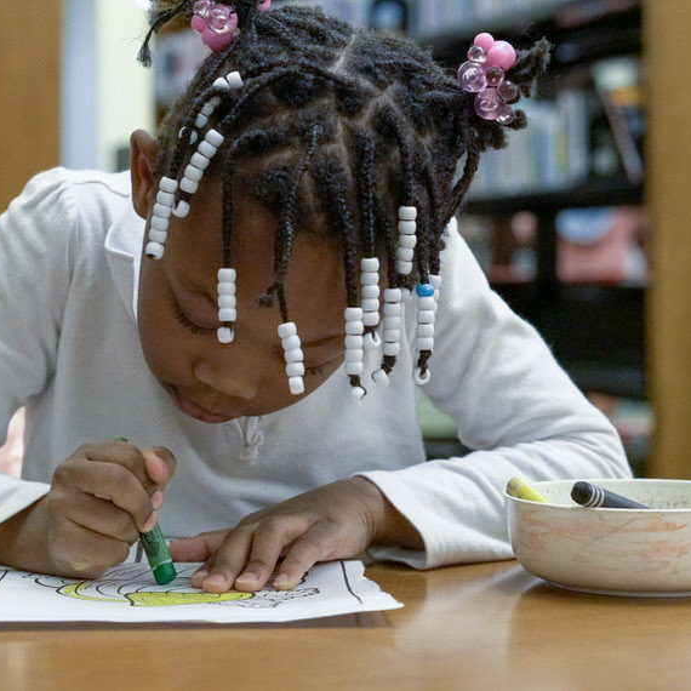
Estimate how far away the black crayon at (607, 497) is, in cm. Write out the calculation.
Edges: (576, 482), (646, 509)
Physical size ~ 4.7 cm
Apparent size = sqrt((646 - 576)**2 + (509 - 482)**2) = 75 px
Focal length ~ 1210 px
Depth = focal length * physical size / apparent size = 1210 * 4.7 / 75 = 75.8 cm
